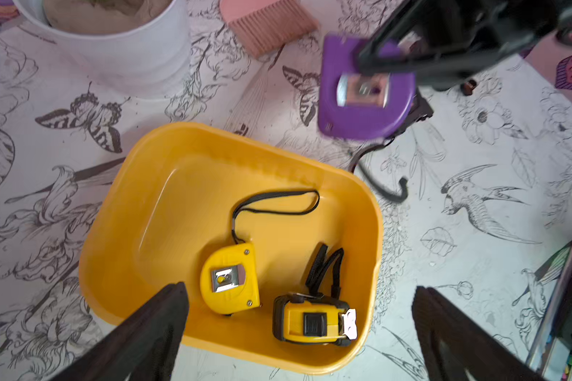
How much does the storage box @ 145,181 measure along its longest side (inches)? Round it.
9 inches
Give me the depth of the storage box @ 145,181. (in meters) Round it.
0.24 meters
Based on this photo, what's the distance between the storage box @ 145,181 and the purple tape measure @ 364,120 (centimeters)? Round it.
22 centimeters
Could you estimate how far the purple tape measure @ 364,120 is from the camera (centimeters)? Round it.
17 centimeters
